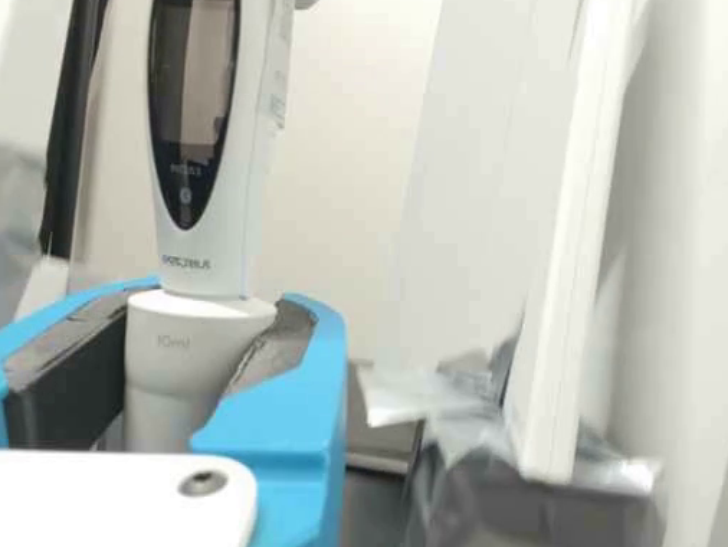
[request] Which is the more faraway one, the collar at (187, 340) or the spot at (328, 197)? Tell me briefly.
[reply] The spot at (328, 197).
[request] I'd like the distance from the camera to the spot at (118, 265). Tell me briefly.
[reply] Its depth is about 111.5 centimeters.
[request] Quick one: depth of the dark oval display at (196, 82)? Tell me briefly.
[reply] 10.4 centimeters, roughly.
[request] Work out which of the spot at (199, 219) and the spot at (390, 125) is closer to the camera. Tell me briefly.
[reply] The spot at (199, 219) sits closer.
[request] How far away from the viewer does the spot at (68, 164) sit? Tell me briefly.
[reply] Close to 108.3 centimeters.
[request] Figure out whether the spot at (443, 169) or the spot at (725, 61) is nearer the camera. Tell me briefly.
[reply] That would be the spot at (725, 61).
